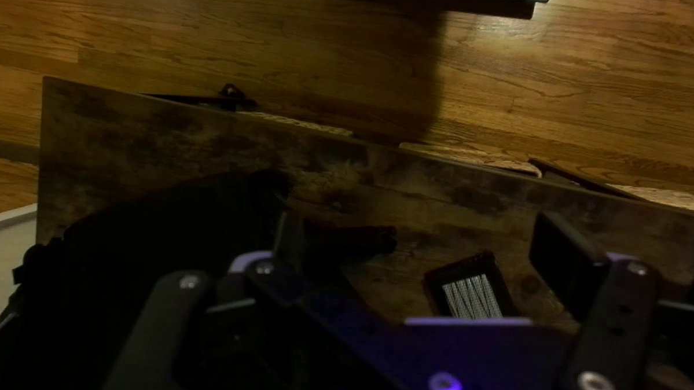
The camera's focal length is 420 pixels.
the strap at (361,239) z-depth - 53.2 cm.
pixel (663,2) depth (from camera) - 116.7 cm.
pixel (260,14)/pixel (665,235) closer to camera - Pixel (665,235).
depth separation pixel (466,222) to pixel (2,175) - 96.1 cm.
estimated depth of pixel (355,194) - 56.3 cm.
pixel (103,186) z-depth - 61.0 cm.
